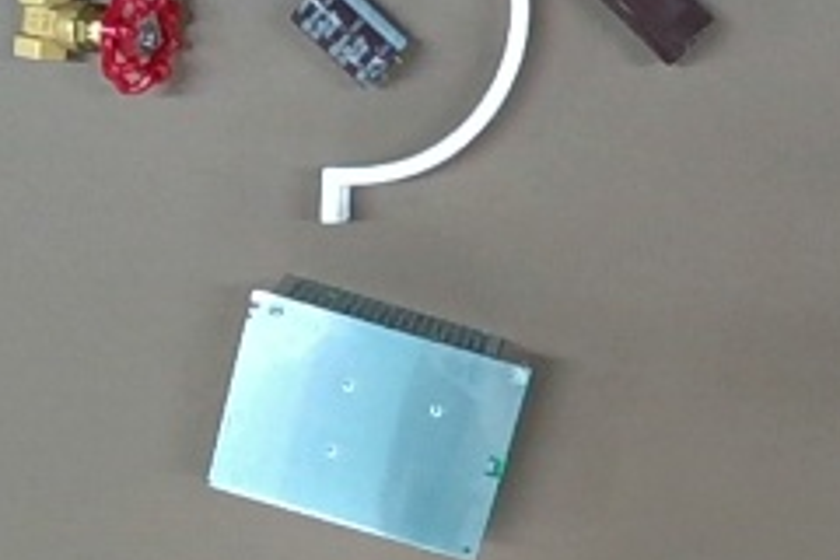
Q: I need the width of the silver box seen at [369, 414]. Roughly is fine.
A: 13cm.
